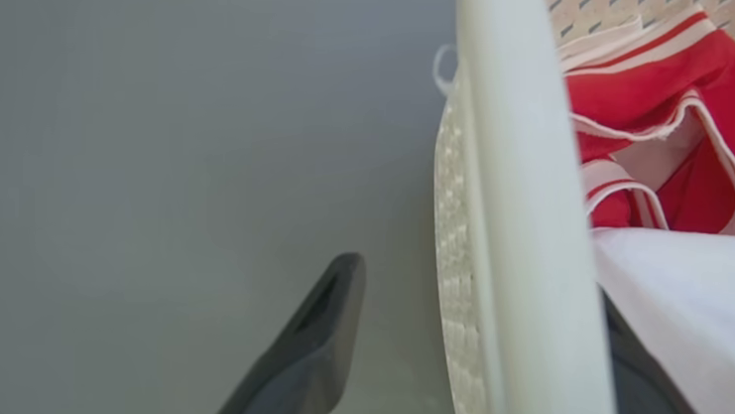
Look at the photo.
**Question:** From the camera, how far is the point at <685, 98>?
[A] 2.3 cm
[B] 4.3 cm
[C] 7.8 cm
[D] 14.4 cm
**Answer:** D

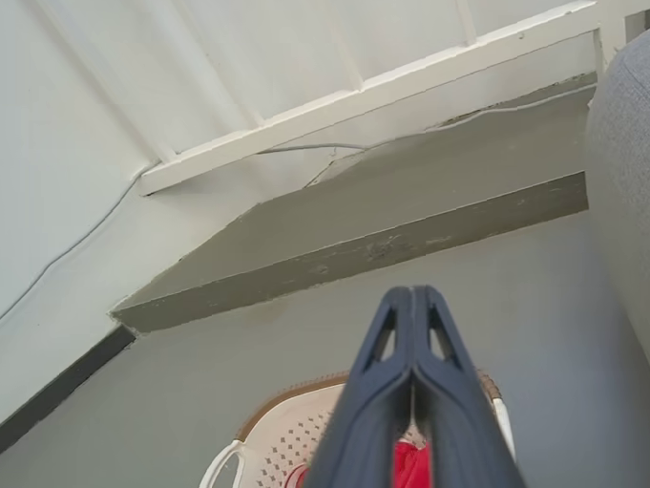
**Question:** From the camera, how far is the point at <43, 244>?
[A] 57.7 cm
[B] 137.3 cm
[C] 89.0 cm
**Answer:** C

